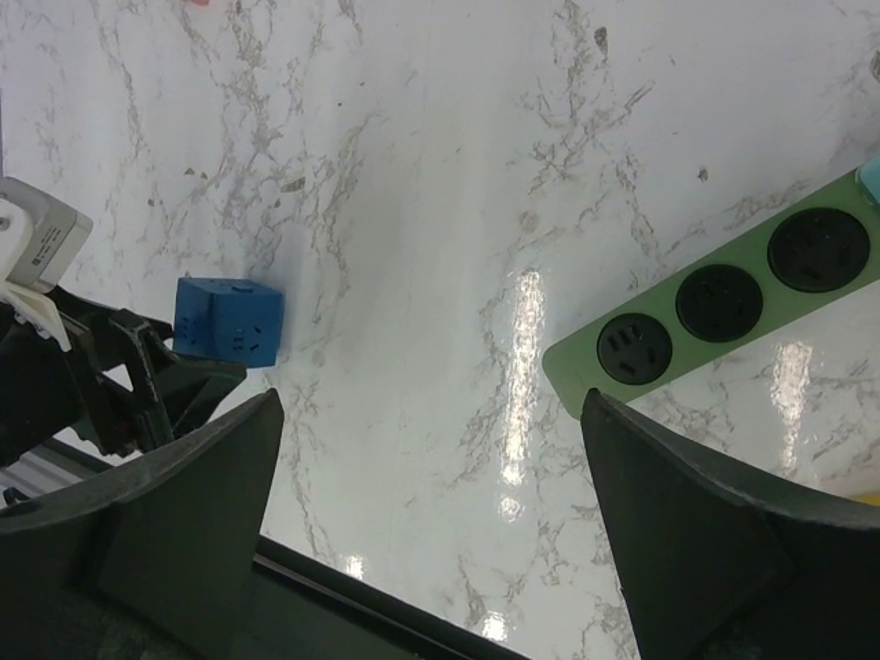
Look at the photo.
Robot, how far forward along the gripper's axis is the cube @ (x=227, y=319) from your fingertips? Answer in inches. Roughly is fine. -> 7 in.
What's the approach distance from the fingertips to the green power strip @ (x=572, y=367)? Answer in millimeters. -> 92 mm.
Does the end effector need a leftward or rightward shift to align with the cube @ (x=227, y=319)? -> Left.
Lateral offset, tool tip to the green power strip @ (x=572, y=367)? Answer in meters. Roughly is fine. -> Right 0.08 m.
